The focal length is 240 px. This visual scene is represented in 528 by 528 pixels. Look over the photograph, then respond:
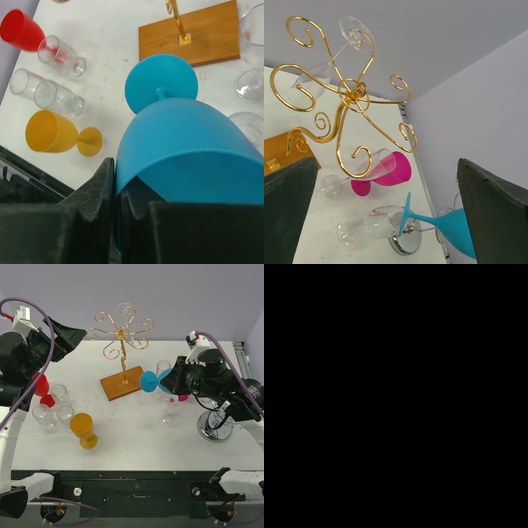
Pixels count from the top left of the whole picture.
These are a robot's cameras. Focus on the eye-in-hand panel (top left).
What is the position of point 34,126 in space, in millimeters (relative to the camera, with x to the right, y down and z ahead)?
(-193, -10, 462)

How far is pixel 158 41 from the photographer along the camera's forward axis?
0.539m

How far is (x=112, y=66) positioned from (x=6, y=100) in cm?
38.9

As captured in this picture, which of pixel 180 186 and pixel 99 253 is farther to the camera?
pixel 180 186

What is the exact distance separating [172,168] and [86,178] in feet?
1.487

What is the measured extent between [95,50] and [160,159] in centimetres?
59.6

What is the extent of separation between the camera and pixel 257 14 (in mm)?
287

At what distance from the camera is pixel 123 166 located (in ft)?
0.344

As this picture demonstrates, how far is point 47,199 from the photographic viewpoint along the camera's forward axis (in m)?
0.619

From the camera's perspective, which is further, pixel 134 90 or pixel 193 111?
pixel 134 90

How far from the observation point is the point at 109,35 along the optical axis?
0.620 m

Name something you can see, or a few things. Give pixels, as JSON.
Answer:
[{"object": "blue wine glass", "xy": [185, 148]}]

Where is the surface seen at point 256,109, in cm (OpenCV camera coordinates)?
(23.3, -4.2, 45.9)

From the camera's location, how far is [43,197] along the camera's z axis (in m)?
0.621

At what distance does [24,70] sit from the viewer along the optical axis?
0.567 metres

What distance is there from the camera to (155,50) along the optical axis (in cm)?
53.8

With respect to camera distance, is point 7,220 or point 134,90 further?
point 134,90

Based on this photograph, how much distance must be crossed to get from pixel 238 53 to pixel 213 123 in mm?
419
